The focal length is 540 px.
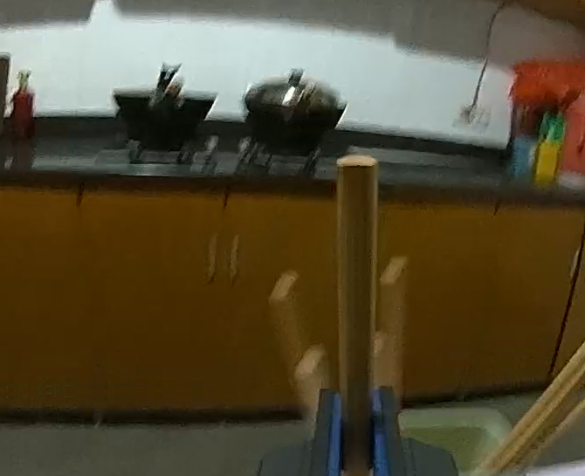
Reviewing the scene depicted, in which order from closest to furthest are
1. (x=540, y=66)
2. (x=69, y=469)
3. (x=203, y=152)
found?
(x=69, y=469) < (x=203, y=152) < (x=540, y=66)

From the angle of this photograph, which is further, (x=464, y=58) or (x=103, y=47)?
(x=464, y=58)

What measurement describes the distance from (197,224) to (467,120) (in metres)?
1.254

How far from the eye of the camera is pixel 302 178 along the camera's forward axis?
1.404m

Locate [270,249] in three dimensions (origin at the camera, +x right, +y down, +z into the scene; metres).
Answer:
(-0.060, 0.030, 1.433)

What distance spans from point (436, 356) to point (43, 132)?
153.3 centimetres

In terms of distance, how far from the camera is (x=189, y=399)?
1502 mm

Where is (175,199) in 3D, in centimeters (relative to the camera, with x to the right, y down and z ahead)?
(-30.0, -9.9, 134.7)

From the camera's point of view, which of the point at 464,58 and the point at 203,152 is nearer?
the point at 203,152

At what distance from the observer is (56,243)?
1.303 metres

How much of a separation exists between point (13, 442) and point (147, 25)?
140.1 centimetres

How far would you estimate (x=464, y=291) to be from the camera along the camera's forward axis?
159.2 cm

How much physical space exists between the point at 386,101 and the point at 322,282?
0.853 metres

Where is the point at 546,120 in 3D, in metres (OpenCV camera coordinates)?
(1.014, -0.492, 1.971)

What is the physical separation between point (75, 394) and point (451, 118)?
1.690 m

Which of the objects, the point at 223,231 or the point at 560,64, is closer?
the point at 223,231

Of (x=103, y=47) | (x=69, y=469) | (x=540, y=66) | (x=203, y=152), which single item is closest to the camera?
(x=69, y=469)

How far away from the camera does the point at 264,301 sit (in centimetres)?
146.8

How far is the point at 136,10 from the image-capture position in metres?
1.708

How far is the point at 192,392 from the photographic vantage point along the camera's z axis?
4.904 ft

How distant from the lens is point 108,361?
1.415 meters

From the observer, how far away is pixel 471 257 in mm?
1568

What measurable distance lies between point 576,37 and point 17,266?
236.0 cm
